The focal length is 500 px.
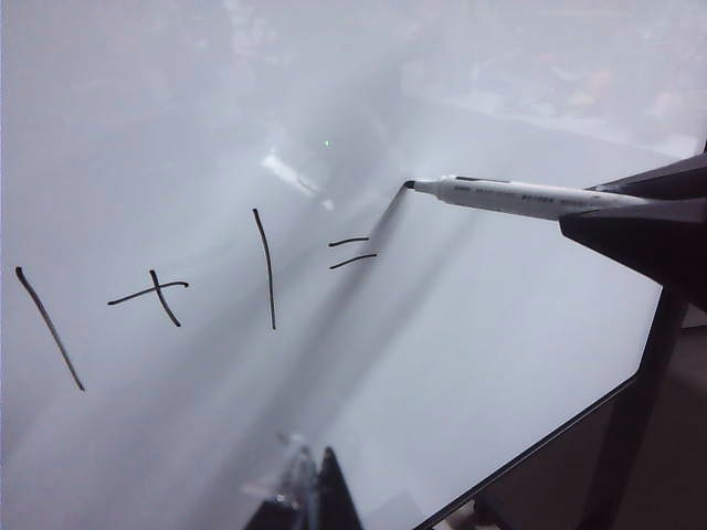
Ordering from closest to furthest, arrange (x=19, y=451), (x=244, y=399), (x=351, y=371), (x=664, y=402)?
1. (x=19, y=451)
2. (x=244, y=399)
3. (x=351, y=371)
4. (x=664, y=402)

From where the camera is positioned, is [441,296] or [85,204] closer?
[85,204]

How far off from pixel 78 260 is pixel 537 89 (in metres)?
0.262

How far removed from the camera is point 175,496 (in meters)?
0.285

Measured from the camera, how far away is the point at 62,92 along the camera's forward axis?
177 mm

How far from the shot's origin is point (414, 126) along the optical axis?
10.46 inches

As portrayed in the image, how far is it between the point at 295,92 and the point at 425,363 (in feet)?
0.706

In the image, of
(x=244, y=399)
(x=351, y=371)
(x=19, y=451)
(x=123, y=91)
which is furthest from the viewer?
(x=351, y=371)

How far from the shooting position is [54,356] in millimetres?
215

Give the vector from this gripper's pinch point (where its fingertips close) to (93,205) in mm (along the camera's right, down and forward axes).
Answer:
(-97, -62, 103)

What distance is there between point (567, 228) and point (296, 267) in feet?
0.436

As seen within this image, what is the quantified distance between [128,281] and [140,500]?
13.3 cm

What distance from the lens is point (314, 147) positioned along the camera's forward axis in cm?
23.9

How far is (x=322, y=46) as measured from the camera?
0.725 ft

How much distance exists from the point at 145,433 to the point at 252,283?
0.308 ft

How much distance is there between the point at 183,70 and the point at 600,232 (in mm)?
180

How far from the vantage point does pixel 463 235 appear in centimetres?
32.4

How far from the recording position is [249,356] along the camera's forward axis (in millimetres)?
271

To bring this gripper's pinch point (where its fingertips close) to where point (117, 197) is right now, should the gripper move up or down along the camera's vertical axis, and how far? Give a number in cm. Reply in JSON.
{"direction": "up", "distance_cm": 6.6}

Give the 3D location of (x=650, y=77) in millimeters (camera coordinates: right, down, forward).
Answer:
(204, -134, 357)

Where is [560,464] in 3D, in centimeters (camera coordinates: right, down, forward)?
(48.8, 48.9, 124.4)

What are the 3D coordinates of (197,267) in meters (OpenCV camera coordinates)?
(-0.077, 0.001, 0.233)

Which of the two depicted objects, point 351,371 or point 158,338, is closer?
point 158,338

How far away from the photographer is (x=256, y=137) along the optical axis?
0.729ft

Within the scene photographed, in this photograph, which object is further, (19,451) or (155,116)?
(19,451)

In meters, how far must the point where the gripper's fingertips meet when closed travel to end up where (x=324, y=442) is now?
0.255

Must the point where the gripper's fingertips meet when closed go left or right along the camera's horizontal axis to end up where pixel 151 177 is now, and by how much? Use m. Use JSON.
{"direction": "left", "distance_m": 0.077}
